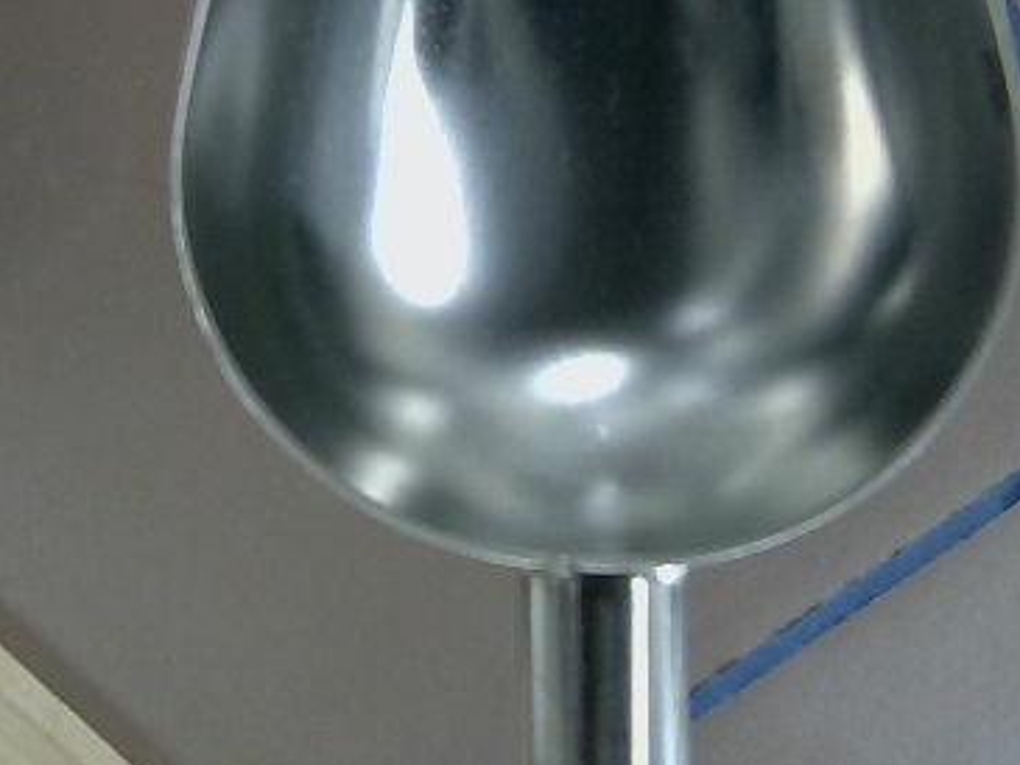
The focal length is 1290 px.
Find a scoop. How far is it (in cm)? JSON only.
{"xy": [596, 124], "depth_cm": 9.9}
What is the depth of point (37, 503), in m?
0.374
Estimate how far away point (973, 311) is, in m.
0.119
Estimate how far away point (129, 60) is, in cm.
35.1
